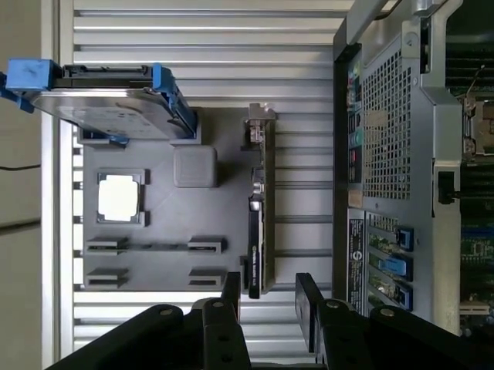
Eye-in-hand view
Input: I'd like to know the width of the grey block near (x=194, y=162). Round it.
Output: 3 cm
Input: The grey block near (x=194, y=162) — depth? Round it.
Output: 21 cm
